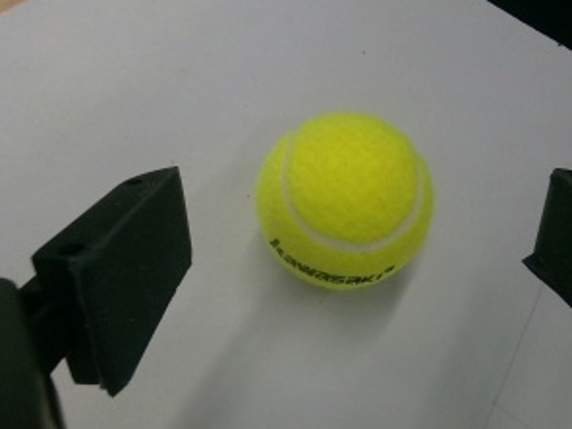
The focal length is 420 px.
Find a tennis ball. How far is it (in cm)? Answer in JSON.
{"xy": [343, 182], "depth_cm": 13.2}
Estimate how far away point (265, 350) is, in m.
0.164
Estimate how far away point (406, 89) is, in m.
0.247
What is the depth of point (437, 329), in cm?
18.3
